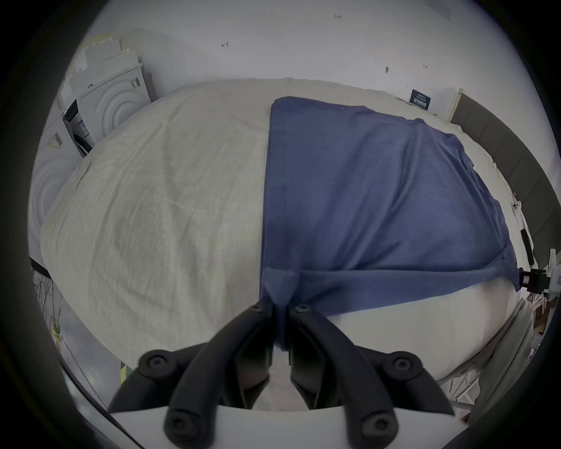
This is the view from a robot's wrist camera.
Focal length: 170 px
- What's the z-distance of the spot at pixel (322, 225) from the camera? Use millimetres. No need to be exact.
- 157 millimetres
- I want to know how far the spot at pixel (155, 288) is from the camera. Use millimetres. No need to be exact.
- 120 millimetres
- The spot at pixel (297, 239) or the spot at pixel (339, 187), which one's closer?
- The spot at pixel (297, 239)
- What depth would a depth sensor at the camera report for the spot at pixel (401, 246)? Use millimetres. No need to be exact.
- 143 millimetres
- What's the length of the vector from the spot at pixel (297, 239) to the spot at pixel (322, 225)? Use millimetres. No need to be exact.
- 30 millimetres
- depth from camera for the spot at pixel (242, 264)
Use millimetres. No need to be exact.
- 137 millimetres
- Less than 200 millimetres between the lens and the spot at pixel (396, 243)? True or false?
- True
